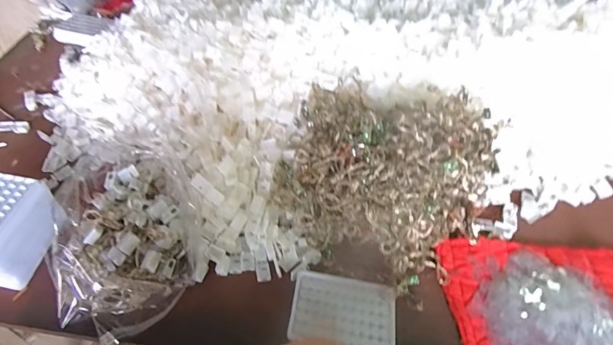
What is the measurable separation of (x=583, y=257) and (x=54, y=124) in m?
0.918

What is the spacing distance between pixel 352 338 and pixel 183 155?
0.362 meters

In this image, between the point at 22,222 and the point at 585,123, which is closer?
the point at 22,222

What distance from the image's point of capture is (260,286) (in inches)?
21.04

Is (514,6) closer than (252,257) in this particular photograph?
No

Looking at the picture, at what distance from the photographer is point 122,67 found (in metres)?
0.680

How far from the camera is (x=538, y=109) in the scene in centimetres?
71.9

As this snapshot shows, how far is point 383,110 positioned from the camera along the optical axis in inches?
24.57

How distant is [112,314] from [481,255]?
1.671ft

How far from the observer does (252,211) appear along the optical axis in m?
0.555

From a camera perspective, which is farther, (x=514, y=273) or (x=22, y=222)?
(x=514, y=273)

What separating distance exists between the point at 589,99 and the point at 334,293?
57.6 cm

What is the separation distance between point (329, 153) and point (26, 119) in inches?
24.00

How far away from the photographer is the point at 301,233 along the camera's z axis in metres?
0.576

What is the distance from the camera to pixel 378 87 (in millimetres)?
665

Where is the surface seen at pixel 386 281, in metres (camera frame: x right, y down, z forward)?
(0.104, 0.146, 0.524)

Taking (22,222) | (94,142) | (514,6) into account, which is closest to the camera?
(22,222)

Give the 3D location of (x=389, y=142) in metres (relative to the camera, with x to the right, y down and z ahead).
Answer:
(0.106, -0.039, 0.521)

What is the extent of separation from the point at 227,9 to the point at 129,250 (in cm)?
46.0

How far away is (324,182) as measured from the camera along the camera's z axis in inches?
21.06

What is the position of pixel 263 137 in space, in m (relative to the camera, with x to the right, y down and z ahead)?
(-0.069, -0.054, 0.598)

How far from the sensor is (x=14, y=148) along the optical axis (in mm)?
678

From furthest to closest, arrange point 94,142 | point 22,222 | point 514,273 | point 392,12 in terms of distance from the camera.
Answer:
point 392,12 → point 94,142 → point 514,273 → point 22,222
